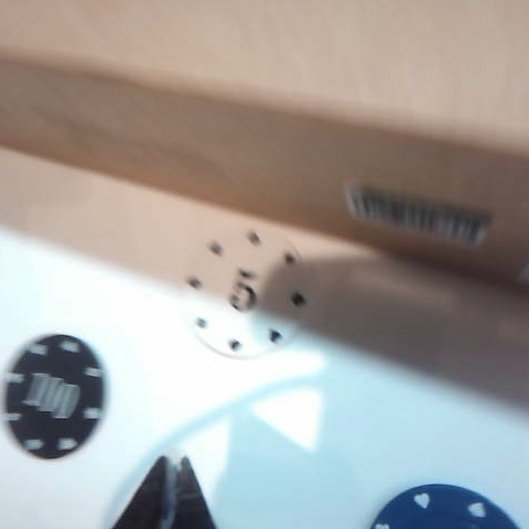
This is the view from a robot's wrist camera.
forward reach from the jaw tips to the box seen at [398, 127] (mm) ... 14
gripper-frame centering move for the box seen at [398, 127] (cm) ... right: 3.6, then up: 5.9
